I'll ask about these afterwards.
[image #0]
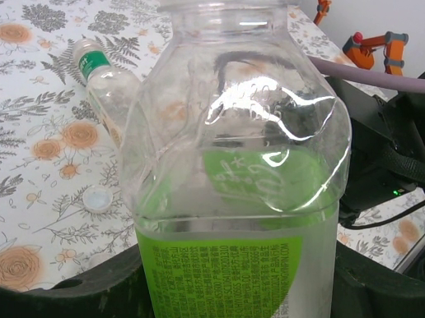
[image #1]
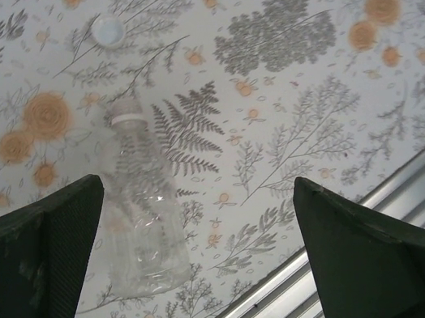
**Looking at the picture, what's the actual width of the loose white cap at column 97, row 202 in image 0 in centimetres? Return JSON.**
{"value_cm": 3.1}

